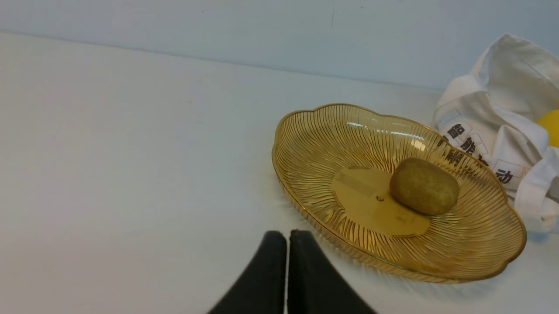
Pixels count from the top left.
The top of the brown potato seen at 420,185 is 48 millimetres above the work surface.
